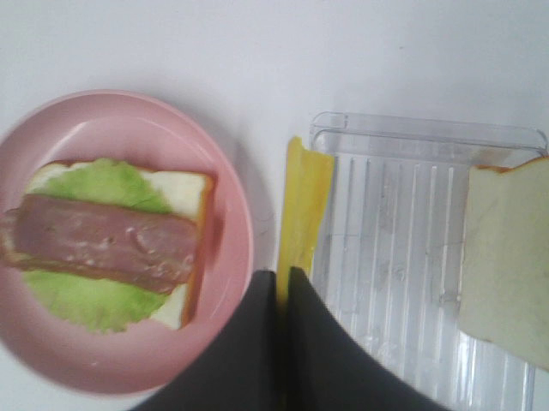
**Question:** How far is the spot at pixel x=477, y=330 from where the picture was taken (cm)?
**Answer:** 25.7cm

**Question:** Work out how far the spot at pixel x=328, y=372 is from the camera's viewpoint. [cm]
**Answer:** 7.1cm

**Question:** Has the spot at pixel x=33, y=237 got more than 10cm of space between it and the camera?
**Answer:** Yes

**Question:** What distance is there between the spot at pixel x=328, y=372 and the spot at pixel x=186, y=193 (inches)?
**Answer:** 9.1in

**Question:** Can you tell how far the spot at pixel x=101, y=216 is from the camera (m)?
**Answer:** 0.289m

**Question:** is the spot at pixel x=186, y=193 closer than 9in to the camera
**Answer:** No

